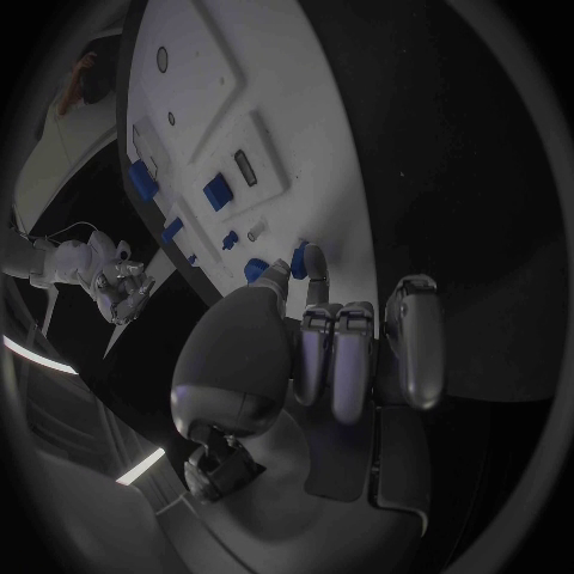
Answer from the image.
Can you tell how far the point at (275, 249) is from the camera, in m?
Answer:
The camera is 0.177 m from the point at (275, 249).
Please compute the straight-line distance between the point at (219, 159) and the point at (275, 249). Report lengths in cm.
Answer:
It comes to 9.3 cm.
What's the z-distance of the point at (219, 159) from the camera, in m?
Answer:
0.117 m or so.
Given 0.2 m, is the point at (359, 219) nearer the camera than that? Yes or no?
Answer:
yes
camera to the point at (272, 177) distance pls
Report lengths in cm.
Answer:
Around 10.8 cm.
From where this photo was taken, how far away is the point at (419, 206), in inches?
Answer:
Looks like 3.1 in.
